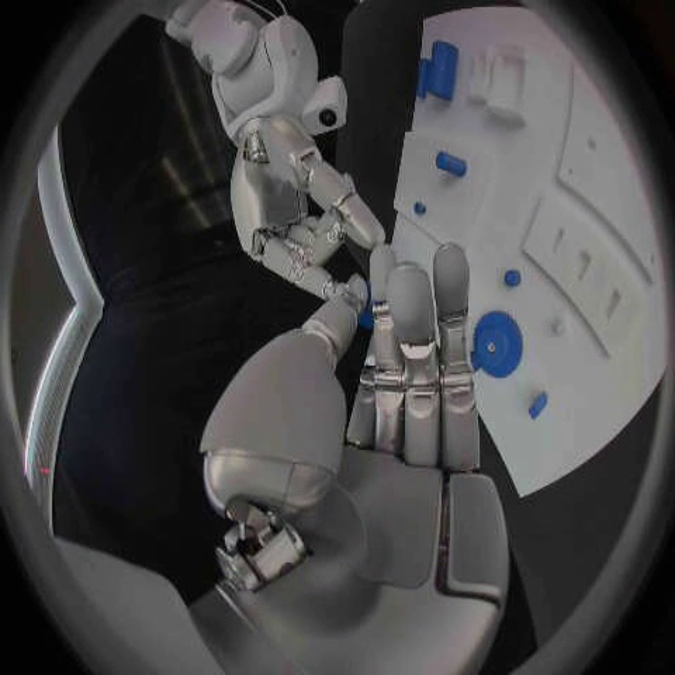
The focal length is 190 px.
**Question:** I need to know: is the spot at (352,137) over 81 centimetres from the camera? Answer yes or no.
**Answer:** No.

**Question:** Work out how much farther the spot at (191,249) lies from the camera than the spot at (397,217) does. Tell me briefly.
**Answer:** Looks like 86.1 centimetres.

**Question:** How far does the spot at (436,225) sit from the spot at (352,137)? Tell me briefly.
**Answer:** Straight line: 35.5 centimetres.

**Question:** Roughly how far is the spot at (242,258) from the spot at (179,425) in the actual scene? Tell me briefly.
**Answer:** Around 102.6 centimetres.

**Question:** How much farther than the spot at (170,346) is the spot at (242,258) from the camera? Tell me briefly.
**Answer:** Looks like 50.4 centimetres.

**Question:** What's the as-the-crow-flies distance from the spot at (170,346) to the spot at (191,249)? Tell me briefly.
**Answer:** Close to 77.0 centimetres.

